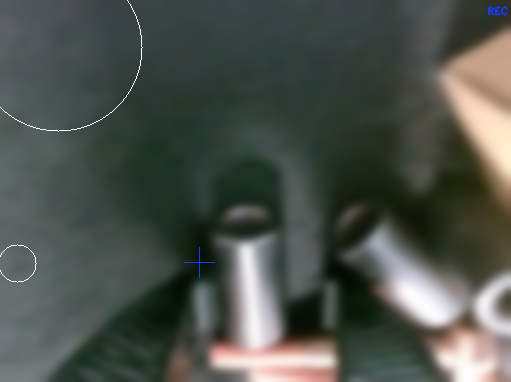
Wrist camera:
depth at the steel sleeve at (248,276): 0.100 m
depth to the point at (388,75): 0.091 m
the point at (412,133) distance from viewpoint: 0.098 m
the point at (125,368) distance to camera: 0.085 m
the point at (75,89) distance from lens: 0.093 m
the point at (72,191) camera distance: 0.107 m
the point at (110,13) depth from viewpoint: 0.085 m
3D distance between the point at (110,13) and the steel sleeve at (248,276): 0.062 m
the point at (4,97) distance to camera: 0.095 m
